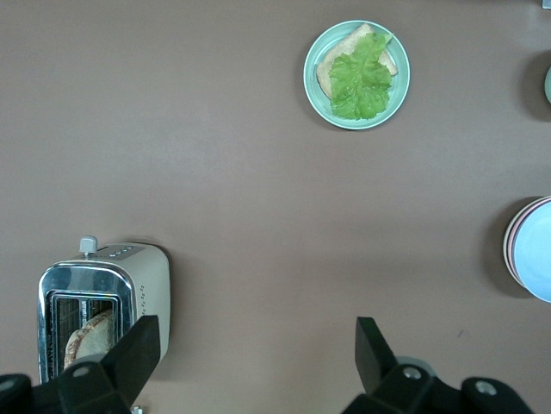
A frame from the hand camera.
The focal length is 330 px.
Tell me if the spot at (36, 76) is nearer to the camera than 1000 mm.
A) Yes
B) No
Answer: A) Yes
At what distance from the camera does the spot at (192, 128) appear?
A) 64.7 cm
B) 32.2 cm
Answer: A) 64.7 cm
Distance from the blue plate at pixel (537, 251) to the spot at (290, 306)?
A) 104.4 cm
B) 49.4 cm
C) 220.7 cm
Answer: B) 49.4 cm
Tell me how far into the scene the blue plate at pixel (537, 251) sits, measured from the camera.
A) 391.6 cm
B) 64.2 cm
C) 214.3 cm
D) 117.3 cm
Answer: B) 64.2 cm
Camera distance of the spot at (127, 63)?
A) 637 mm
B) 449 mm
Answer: A) 637 mm
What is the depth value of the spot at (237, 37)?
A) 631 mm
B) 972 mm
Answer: A) 631 mm
